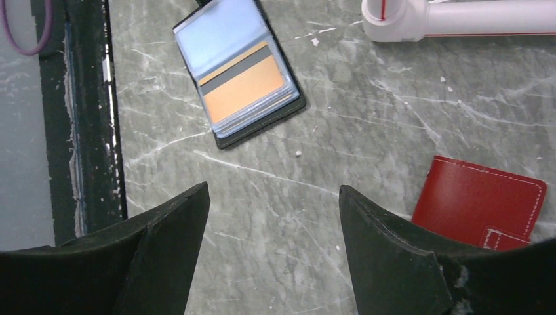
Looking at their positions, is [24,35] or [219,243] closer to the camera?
[219,243]

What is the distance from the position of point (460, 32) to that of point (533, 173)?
0.421ft

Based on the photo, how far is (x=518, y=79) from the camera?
231mm

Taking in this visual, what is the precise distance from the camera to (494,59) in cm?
23.6

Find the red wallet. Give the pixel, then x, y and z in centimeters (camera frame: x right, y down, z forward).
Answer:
[484, 203], at (15.1, 3.6, 21.1)

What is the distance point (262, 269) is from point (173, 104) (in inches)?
8.27

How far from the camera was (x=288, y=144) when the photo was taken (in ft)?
0.945

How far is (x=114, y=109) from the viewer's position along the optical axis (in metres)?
0.356

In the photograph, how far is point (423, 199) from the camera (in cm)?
23.8

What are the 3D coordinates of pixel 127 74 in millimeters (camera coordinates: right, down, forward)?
(-193, -101, 351)

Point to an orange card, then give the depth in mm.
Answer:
[244,88], 286 mm

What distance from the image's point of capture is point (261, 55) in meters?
0.283

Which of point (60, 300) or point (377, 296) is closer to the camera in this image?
point (60, 300)

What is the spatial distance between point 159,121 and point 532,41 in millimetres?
368

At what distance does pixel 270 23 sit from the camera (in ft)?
0.969

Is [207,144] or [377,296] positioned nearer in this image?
[377,296]

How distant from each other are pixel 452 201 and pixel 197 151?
252 millimetres

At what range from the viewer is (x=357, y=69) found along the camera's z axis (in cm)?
26.9

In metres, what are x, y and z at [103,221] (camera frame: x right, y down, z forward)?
(-0.227, 0.083, 0.358)
